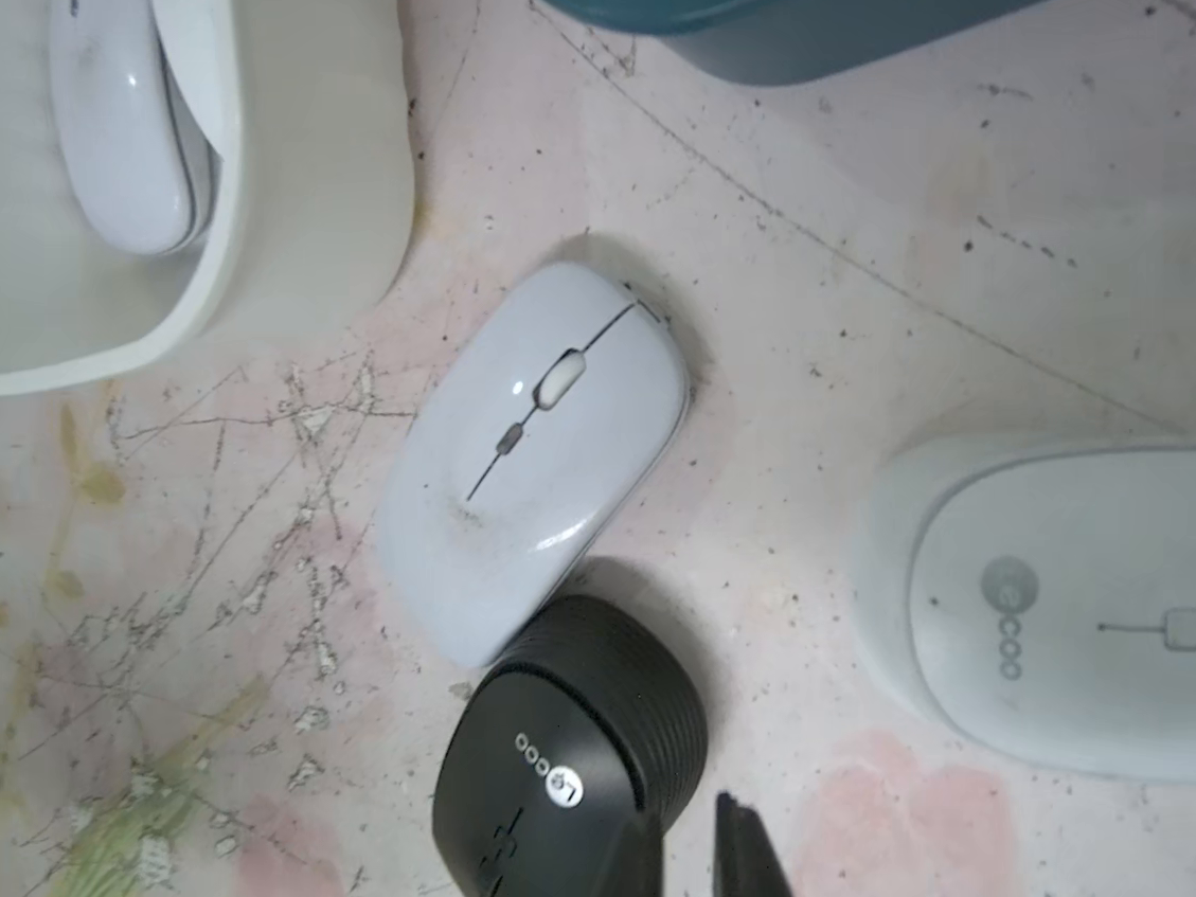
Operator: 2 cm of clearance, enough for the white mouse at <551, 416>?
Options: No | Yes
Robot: No
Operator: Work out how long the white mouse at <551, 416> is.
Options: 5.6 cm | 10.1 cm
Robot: 10.1 cm
